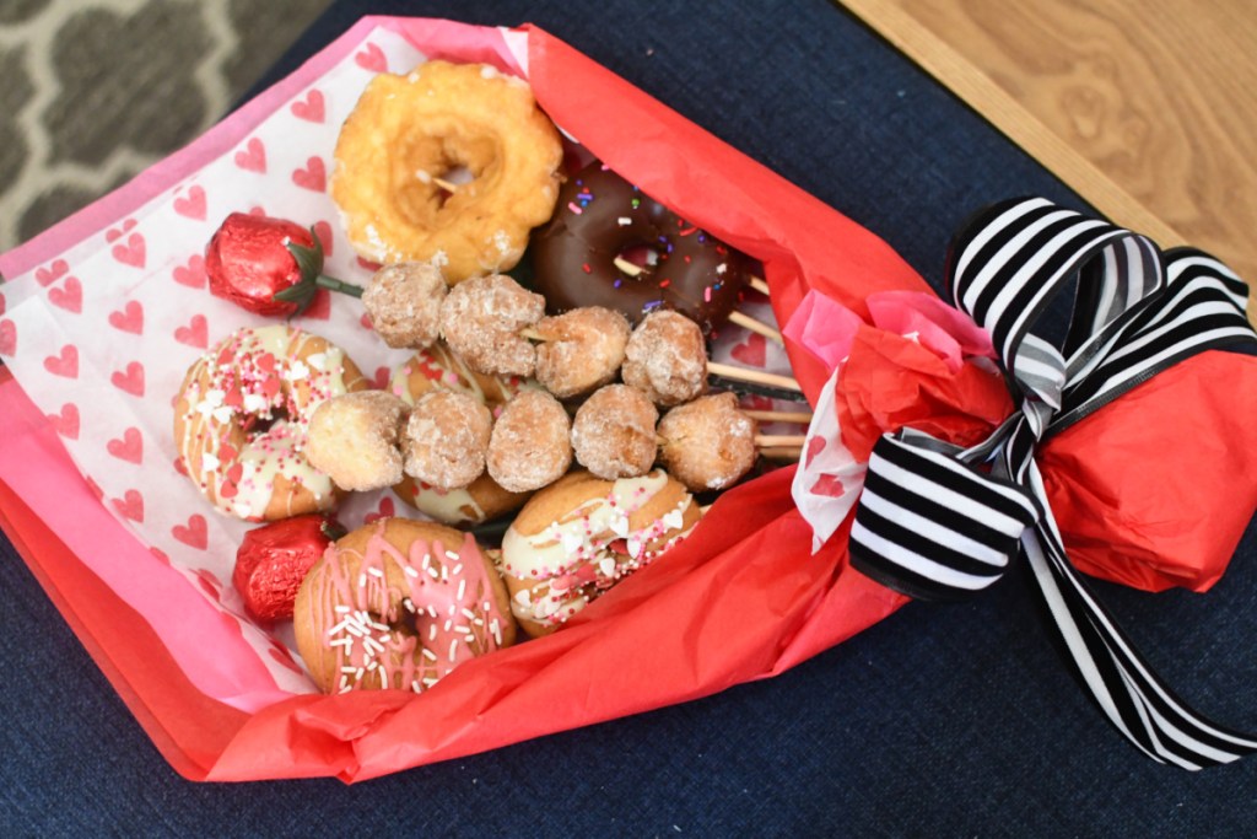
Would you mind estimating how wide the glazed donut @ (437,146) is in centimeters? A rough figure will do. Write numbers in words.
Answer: eight centimetres
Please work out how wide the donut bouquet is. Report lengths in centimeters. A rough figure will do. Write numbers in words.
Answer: twenty-five centimetres
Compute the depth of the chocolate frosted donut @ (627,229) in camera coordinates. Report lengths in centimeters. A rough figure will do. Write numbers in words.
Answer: fifty-four centimetres
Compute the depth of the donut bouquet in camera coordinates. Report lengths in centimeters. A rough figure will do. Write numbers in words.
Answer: fifty-one centimetres
